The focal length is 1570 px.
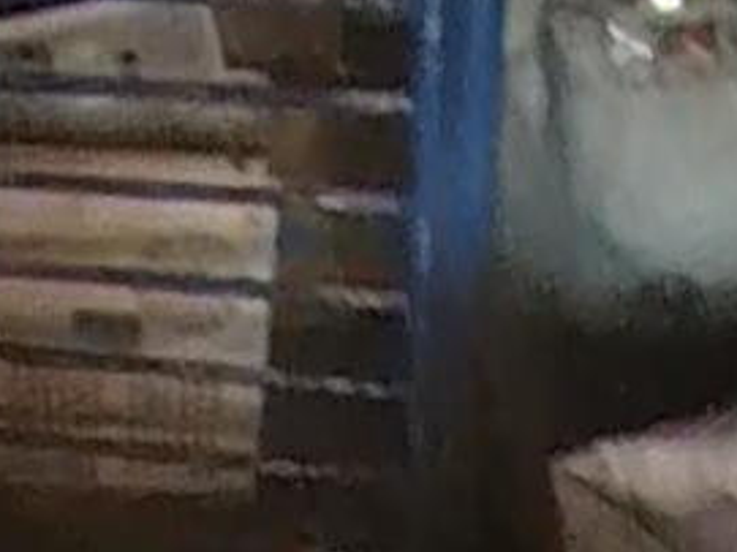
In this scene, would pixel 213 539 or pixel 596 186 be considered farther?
pixel 213 539

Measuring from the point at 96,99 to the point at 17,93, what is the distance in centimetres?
12.1

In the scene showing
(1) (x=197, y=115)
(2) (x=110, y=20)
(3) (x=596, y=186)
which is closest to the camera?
(3) (x=596, y=186)

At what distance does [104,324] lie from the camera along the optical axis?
4.355 ft

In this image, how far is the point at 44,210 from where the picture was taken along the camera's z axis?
1.216m

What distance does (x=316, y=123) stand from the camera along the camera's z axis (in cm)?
122.8

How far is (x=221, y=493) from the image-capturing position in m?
1.363

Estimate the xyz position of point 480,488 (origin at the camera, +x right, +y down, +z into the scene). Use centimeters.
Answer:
(8.3, 16.0, 120.4)

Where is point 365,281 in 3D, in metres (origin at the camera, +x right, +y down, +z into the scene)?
(-0.003, 0.004, 1.211)

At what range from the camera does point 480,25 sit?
1.067m

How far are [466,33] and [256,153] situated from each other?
25.5 centimetres

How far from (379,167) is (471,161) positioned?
0.070 metres

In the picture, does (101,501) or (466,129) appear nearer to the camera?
(466,129)

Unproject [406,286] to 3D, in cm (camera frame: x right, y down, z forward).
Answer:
(2.8, 0.8, 116.4)

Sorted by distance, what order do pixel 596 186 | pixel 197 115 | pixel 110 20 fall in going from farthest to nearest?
pixel 110 20
pixel 197 115
pixel 596 186

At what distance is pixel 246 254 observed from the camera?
4.227ft

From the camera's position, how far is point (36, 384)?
132.4cm

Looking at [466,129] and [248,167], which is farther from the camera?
[248,167]

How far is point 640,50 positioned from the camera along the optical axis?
103.5 cm

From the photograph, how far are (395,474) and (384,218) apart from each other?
0.679ft

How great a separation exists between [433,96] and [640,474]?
1.235ft

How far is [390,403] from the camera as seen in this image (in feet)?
3.897

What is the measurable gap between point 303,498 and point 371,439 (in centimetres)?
10.9
